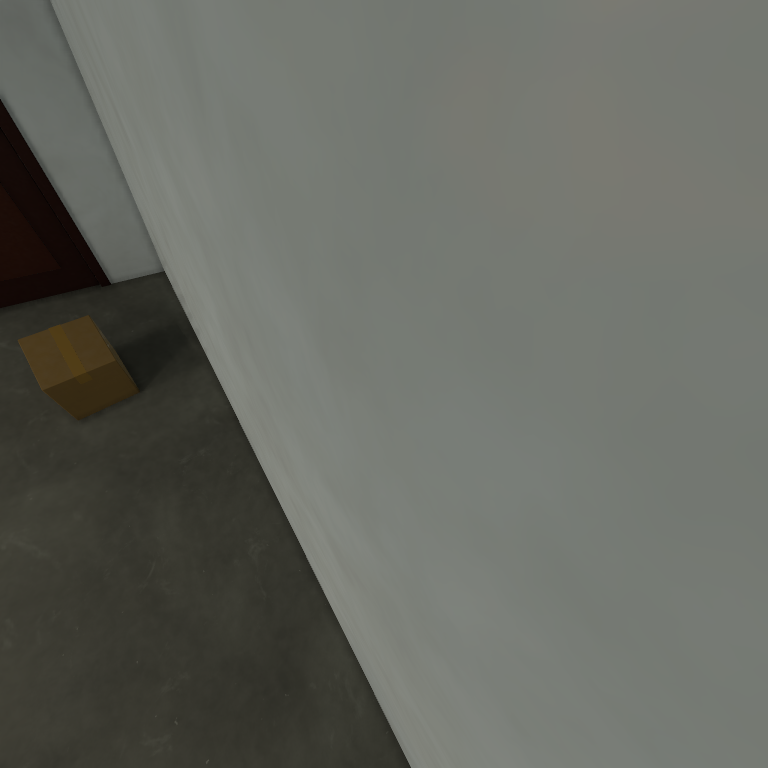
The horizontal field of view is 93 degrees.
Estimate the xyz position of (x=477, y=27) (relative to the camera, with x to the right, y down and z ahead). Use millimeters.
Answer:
(23, -89, 90)

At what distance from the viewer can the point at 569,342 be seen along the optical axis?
4.07 inches

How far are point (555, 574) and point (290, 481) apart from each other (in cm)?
85.2

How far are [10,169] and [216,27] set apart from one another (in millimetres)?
2324

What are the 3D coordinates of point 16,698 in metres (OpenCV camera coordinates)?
(-1.306, 1.117, 1.285)

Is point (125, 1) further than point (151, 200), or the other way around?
point (151, 200)

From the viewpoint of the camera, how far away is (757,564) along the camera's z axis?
0.09 meters

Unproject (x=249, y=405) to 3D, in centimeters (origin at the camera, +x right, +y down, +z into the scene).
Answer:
(-39.3, 6.3, 105.6)

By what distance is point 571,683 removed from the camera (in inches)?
6.88

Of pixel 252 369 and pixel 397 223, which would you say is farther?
pixel 252 369

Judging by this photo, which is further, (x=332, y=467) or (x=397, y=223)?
(x=332, y=467)

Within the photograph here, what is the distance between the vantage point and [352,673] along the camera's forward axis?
4.853 feet

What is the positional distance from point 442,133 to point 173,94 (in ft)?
1.35

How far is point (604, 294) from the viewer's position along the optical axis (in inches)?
3.55

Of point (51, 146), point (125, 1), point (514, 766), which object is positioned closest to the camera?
point (514, 766)

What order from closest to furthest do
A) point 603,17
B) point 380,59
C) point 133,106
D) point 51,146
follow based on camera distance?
point 603,17 < point 380,59 < point 133,106 < point 51,146

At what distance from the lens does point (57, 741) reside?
1.25 m

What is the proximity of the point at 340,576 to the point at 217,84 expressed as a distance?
86.4 cm

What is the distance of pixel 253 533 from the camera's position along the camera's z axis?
1694 mm

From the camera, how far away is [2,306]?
2092 mm

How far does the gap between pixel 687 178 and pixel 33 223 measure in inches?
107.35

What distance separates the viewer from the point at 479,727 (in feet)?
1.13

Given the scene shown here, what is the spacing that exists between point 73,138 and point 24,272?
820 mm
